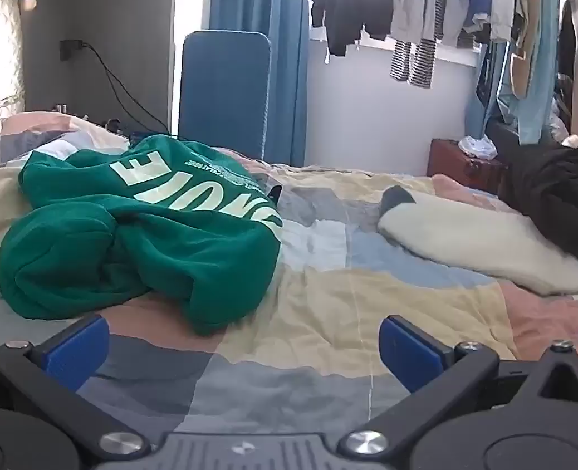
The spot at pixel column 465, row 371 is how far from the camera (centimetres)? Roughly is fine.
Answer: Roughly 9 centimetres
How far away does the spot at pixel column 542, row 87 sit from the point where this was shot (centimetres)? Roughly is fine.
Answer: Roughly 160 centimetres
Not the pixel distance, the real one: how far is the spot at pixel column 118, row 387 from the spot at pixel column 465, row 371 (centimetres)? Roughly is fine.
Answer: Roughly 45 centimetres
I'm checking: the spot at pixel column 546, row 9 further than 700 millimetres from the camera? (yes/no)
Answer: Yes
